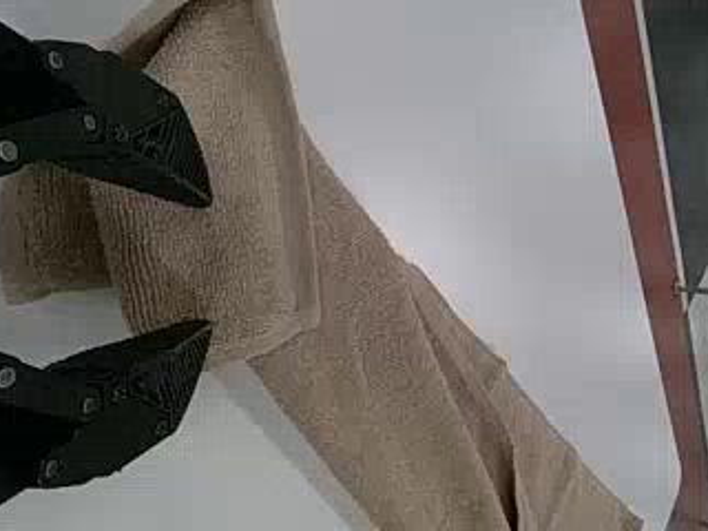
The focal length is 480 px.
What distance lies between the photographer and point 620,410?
1.839 feet

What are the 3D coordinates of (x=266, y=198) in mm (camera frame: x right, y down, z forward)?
(-39, -30, 217)

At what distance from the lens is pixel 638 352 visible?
22.85 inches

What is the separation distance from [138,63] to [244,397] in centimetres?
16.1

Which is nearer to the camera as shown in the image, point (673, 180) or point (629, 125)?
point (629, 125)

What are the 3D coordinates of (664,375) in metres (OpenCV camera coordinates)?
(2.060, 0.727, 3.049)

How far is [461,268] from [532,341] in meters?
0.125

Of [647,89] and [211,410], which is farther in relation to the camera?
[647,89]

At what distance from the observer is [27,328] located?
0.616 ft

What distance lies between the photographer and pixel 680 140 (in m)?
2.955

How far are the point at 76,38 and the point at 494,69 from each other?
0.913 ft

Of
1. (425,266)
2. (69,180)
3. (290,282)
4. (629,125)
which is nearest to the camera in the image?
(69,180)

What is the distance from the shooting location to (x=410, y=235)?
0.313 m

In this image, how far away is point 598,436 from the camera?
20.74 inches

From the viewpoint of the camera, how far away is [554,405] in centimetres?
45.5

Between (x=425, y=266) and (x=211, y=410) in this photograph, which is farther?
(x=425, y=266)

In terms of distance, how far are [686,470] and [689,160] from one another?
2.370 m

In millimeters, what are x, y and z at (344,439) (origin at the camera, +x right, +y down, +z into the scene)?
(-5, 100, 277)

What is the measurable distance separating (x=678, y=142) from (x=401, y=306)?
342.2 cm

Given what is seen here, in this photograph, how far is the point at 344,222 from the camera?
26.5cm

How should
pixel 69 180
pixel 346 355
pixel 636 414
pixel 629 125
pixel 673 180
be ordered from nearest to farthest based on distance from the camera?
pixel 69 180
pixel 346 355
pixel 636 414
pixel 629 125
pixel 673 180

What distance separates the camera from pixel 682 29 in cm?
283.9

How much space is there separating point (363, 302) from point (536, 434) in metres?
0.252
